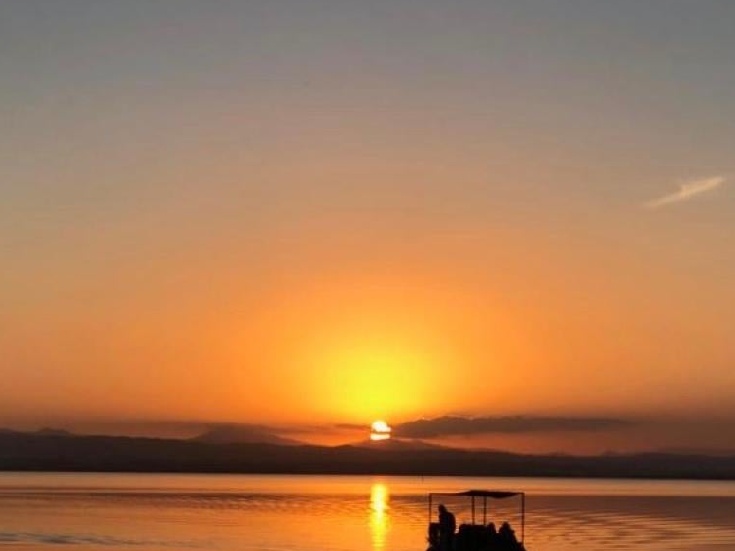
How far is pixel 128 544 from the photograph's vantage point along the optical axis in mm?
73806

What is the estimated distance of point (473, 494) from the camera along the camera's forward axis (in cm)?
5783

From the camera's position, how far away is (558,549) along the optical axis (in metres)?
71.3

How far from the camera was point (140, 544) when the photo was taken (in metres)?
73.7
